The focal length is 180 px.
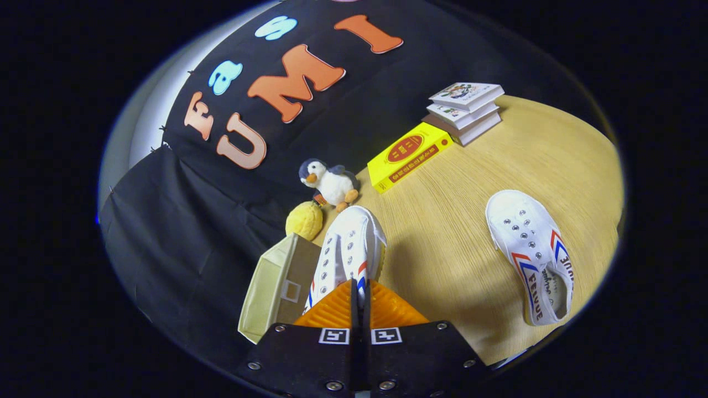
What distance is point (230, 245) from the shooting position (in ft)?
2.992

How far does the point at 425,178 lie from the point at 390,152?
19.8 centimetres

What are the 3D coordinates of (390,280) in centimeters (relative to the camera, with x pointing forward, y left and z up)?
(29.5, -5.5, -15.1)

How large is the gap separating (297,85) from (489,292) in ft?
2.957

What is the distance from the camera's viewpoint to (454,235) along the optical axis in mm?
272

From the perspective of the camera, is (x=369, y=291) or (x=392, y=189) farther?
(x=392, y=189)

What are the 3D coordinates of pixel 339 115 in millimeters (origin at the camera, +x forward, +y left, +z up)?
(661, 85, 428)

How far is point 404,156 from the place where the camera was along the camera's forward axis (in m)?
0.486

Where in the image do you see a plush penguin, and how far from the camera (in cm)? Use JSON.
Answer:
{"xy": [330, 182], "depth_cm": 57.3}

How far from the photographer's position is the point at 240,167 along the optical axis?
843 millimetres

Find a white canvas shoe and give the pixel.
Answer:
(348, 249)

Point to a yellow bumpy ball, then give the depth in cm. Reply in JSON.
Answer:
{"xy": [304, 220], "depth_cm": 60.2}

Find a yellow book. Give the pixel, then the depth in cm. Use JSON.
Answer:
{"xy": [408, 156], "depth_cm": 47.4}

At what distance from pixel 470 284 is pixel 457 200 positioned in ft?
0.614

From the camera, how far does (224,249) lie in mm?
853

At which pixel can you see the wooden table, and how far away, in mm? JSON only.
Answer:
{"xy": [442, 243], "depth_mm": 279}

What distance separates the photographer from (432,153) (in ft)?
1.483

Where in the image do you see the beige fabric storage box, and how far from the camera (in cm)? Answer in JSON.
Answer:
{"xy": [279, 284], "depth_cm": 23.0}

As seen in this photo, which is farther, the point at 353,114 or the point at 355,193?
the point at 353,114

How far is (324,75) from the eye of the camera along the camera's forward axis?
52.6cm

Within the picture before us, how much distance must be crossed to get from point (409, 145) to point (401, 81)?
13.83 inches

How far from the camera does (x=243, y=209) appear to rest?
3.362ft

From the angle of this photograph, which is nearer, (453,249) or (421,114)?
(453,249)
